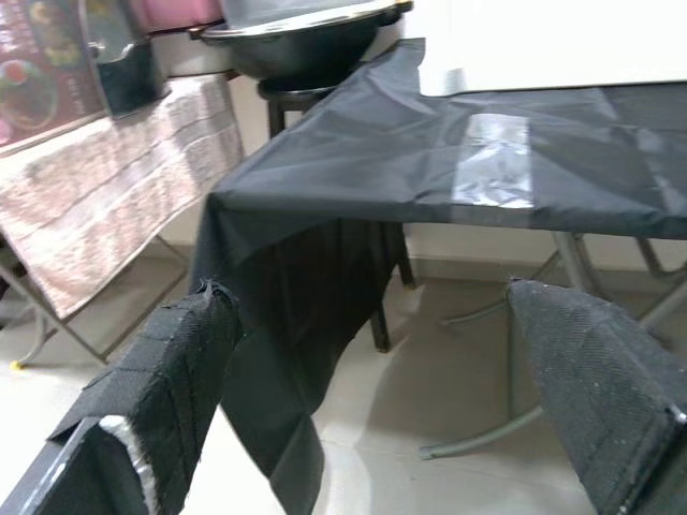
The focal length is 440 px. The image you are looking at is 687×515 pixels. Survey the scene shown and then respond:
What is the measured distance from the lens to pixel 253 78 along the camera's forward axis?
0.847 metres

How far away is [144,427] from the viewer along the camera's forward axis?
0.062 meters

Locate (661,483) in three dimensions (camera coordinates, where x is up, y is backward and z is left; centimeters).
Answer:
(-3.2, -6.3, -4.5)

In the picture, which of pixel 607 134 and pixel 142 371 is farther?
pixel 607 134

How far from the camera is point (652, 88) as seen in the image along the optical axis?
1.684ft

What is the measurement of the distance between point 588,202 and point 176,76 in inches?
37.97

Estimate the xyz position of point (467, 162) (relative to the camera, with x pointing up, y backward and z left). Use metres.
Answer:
(0.083, -0.371, -0.102)

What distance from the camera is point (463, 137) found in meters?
0.428

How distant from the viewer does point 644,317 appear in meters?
0.606

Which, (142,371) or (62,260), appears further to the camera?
(62,260)

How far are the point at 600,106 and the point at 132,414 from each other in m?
0.550

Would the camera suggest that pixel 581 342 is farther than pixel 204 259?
No

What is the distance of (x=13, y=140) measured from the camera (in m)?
0.601

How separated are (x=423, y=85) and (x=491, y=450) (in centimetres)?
69.0

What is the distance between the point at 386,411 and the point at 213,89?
2.575 ft

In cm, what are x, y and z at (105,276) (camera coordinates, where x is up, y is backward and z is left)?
(-2.6, -70.5, 39.1)

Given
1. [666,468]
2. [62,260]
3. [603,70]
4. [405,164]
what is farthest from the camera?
[62,260]

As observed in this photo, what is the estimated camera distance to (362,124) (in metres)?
0.502

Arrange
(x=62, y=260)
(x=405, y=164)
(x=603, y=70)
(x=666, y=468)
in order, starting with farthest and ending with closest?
(x=62, y=260) > (x=603, y=70) > (x=405, y=164) > (x=666, y=468)

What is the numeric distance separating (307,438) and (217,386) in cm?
60.9

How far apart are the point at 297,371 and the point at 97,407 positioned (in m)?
0.599

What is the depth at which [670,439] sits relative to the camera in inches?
2.38

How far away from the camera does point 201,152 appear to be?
0.892m
